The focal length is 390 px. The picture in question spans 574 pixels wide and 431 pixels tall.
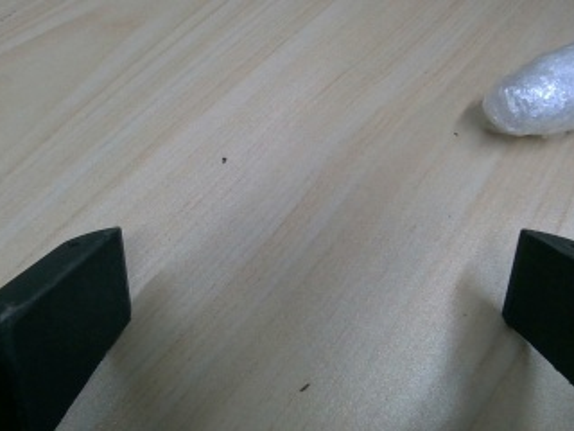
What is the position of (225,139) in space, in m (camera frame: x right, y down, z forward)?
(-0.019, -0.024, 0.122)

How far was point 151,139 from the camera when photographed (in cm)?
12.1

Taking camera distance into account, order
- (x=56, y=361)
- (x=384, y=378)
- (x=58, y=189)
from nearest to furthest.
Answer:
(x=56, y=361) < (x=384, y=378) < (x=58, y=189)

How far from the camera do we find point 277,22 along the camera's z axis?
0.146 m

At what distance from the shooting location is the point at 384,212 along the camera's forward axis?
0.110m

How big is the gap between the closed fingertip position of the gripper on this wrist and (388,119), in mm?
47

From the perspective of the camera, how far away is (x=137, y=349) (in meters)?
0.093

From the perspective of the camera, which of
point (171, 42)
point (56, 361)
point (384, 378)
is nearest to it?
point (56, 361)

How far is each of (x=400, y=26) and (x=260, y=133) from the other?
0.236ft

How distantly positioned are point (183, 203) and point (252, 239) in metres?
0.023

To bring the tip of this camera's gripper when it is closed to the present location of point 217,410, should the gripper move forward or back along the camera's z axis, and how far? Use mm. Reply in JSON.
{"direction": "back", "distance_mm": 26}

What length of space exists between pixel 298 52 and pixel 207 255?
81 millimetres

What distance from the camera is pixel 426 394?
90 mm

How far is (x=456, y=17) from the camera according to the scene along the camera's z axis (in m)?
0.149

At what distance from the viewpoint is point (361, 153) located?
0.392ft

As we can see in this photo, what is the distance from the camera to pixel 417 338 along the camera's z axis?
0.312 feet

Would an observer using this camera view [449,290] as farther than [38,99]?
No

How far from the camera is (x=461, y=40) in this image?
143 mm

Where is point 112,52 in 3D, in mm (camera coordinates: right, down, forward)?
(-63, -59, 139)

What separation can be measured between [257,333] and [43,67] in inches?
4.71

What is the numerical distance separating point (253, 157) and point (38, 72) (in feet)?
0.278

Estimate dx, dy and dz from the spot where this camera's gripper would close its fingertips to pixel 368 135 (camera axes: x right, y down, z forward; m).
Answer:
(0.018, -0.033, 0.009)

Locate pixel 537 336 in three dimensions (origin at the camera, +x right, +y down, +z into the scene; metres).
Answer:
(0.051, 0.025, 0.079)

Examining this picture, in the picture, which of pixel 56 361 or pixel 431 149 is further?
pixel 431 149

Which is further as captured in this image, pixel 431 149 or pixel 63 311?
pixel 431 149

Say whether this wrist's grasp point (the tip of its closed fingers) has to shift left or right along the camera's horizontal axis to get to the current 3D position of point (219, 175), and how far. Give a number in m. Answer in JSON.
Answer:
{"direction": "left", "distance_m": 0.028}
